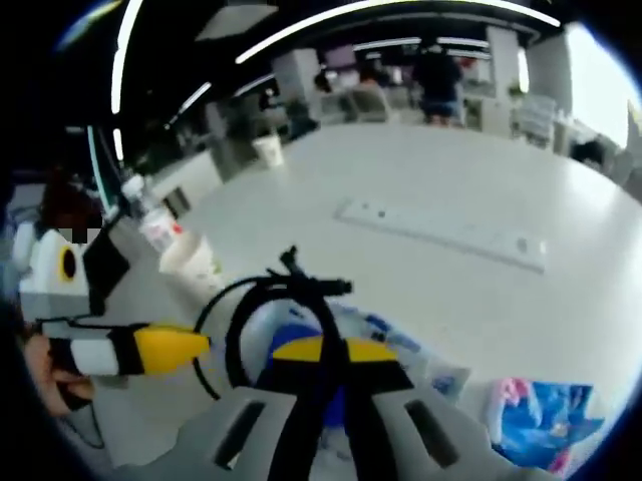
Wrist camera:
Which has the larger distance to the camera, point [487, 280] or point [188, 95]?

Point [188, 95] is the farther one.

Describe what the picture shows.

A gripper with a looped black cable in front of it is over a white table holding paper cups, a bottle, blue packages and a long white strip, with an office in the background.

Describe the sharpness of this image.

Blurry and soft overall

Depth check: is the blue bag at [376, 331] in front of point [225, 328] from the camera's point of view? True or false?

true

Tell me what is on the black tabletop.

The tabletop is white, not black, and it holds items such as paper cups, blue packages and a long white strip.

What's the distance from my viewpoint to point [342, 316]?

183 millimeters from the camera.

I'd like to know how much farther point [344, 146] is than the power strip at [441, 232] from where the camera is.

320 millimeters, approximately.

